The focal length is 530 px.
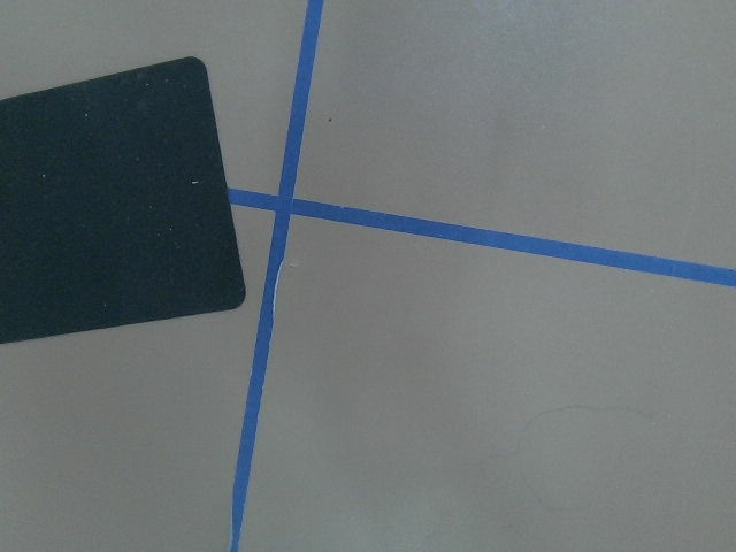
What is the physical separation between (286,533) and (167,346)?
15.1 centimetres

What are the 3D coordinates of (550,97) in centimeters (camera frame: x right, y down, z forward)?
(10.9, -10.6, 31.7)

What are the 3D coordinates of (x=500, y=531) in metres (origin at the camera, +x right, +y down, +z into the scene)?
(0.086, 0.167, 0.343)

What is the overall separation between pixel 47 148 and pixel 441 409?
12.42 inches

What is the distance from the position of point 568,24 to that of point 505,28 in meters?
0.036

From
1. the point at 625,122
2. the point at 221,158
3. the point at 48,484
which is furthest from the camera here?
the point at 48,484

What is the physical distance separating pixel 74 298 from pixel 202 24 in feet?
0.665

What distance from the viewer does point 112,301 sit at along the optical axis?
1.185 feet

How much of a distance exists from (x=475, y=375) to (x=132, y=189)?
0.256 m

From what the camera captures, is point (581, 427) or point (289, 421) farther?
point (289, 421)

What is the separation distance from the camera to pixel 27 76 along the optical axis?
35.7 cm

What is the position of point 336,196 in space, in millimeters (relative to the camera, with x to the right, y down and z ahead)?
(-20, -50, 338)

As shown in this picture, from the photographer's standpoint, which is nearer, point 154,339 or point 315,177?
point 315,177

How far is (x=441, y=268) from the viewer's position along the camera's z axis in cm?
33.3

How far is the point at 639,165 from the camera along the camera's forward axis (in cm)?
31.4

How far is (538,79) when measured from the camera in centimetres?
31.7

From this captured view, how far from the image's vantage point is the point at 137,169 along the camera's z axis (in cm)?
35.1

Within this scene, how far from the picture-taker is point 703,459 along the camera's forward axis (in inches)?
12.75

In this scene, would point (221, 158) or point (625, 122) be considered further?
point (221, 158)

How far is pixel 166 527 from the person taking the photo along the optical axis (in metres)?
0.371

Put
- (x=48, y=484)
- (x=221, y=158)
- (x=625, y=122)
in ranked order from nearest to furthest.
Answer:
1. (x=625, y=122)
2. (x=221, y=158)
3. (x=48, y=484)

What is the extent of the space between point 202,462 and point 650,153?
1.142 feet

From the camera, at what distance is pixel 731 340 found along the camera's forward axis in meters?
0.316
